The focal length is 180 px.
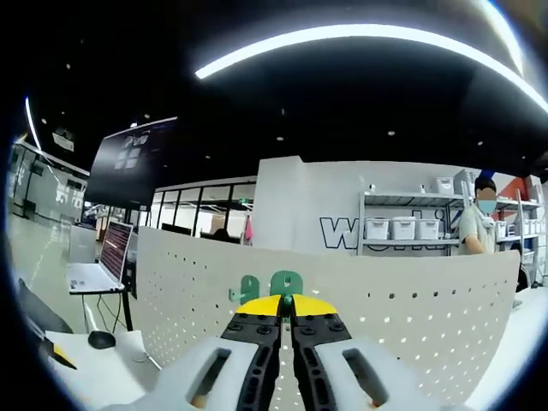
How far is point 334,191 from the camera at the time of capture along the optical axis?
276.2cm

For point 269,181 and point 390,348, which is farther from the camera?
point 269,181

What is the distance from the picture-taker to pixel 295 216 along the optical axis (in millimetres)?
2777

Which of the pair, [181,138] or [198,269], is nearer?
[198,269]

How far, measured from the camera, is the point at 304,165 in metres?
3.063

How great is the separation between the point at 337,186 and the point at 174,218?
459.9 centimetres

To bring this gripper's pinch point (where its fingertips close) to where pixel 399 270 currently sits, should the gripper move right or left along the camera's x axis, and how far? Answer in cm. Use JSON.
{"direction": "right", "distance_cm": 10.0}

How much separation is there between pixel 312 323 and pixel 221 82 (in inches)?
97.39

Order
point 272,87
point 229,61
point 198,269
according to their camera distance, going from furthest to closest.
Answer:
point 272,87 > point 229,61 > point 198,269

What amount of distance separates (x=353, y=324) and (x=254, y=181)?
13.092 feet

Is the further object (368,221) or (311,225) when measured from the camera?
(311,225)

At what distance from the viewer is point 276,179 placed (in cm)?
296.2

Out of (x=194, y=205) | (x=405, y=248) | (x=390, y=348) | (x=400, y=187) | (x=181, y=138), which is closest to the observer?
(x=390, y=348)

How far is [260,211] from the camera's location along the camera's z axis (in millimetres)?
2921

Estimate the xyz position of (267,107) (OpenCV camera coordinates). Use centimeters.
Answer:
(-22.9, -139.8, 216.4)

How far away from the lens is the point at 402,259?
0.144 m

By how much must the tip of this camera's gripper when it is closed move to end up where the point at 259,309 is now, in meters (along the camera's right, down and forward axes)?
(-0.024, -0.004, -0.044)

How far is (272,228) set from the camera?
2.786 m

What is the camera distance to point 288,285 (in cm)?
12.6

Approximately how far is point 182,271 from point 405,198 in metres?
2.423

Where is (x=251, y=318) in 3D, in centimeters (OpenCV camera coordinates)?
(-1.5, 5.0, 7.2)

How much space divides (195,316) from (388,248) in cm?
270.3

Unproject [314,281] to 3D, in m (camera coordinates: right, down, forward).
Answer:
(0.030, 0.071, 0.172)

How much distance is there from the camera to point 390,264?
0.148 metres

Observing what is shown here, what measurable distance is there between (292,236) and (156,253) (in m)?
2.467

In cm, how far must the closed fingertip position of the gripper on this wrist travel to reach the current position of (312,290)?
5.2

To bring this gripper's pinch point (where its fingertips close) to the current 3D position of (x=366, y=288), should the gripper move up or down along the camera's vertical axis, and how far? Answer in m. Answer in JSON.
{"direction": "down", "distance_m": 0.020}
